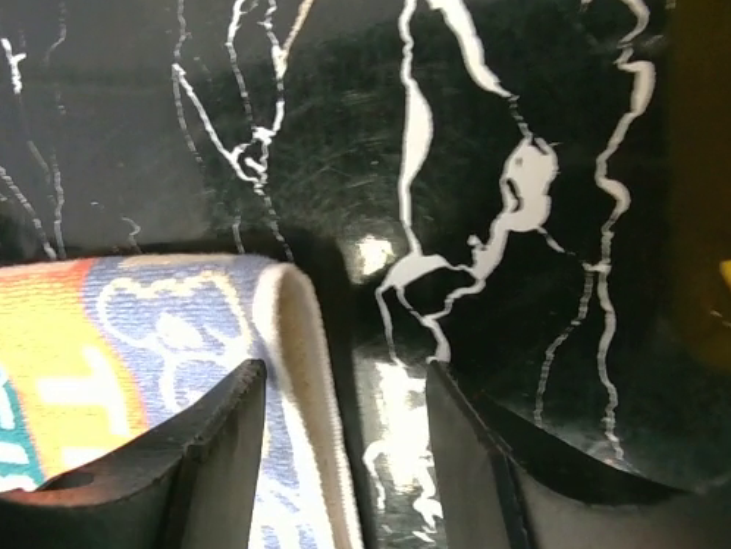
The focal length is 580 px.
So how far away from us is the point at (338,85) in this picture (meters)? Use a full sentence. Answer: The point at (338,85) lies at roughly 0.141 meters from the camera.
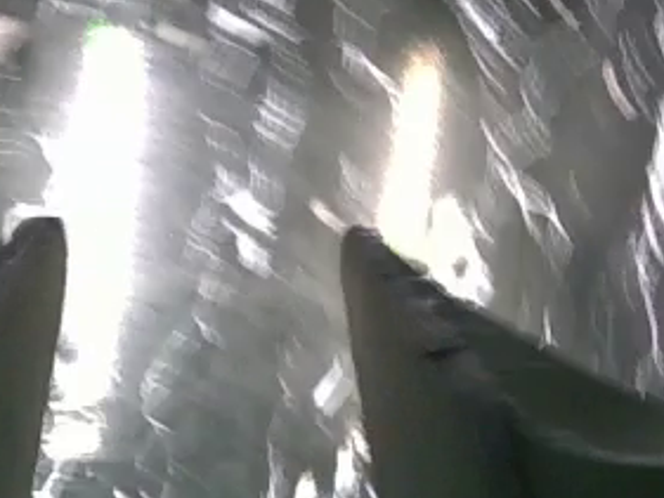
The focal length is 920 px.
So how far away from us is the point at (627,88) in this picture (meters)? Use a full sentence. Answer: The point at (627,88) lies at roughly 0.398 meters from the camera.
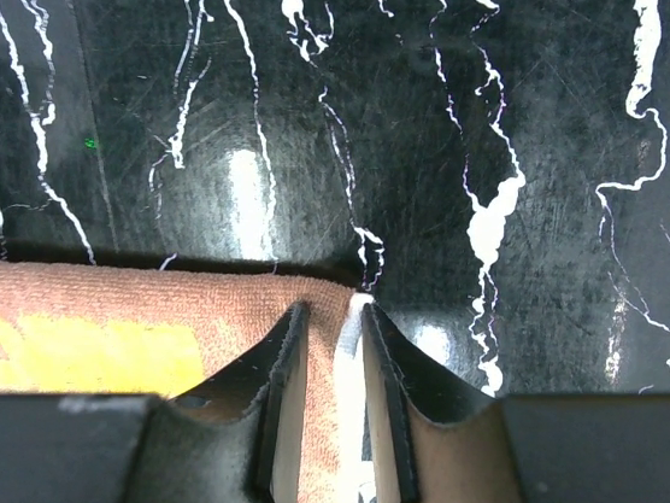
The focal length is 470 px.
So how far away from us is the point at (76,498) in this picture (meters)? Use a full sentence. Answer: The point at (76,498) lies at roughly 0.030 meters from the camera.
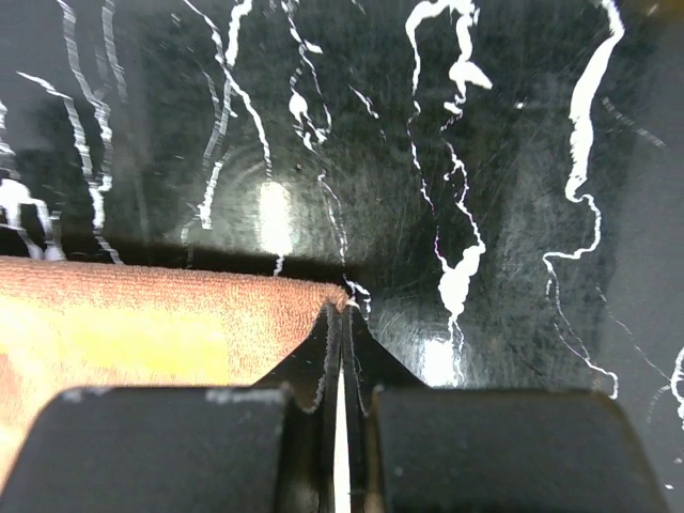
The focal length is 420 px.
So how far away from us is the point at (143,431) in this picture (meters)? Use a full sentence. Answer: The point at (143,431) lies at roughly 0.032 meters from the camera.
